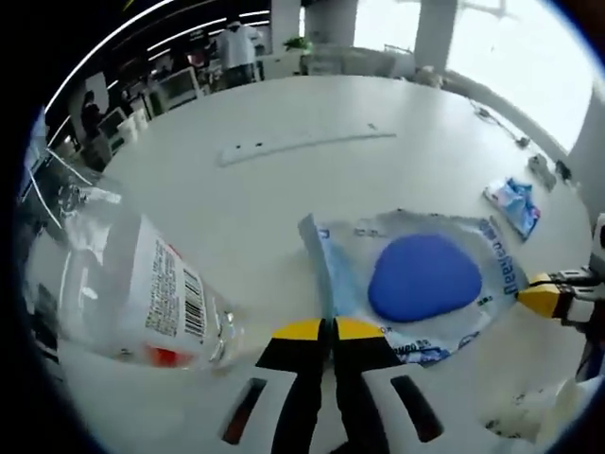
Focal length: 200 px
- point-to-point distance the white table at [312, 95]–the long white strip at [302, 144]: 0.287 m.
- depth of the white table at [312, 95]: 0.438 m.
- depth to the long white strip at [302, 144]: 0.273 m.
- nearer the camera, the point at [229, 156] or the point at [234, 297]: The point at [234, 297].
